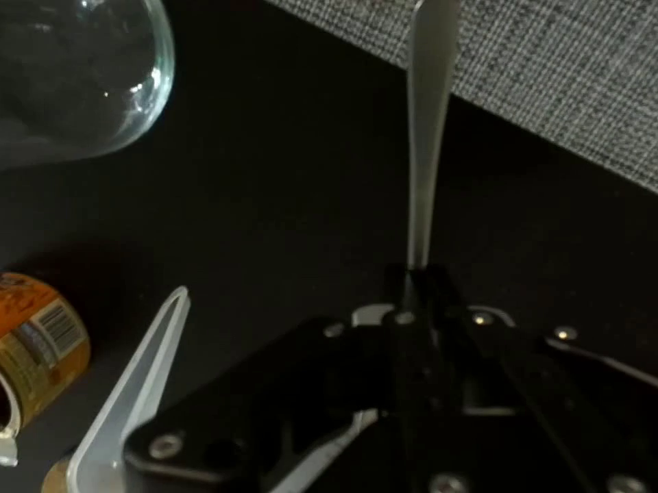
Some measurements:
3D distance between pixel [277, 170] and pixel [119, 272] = 0.120 m
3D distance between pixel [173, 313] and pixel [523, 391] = 0.184 m
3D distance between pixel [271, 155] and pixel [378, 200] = 0.055 m
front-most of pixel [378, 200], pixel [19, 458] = pixel [378, 200]
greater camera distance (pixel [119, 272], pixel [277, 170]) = pixel [119, 272]
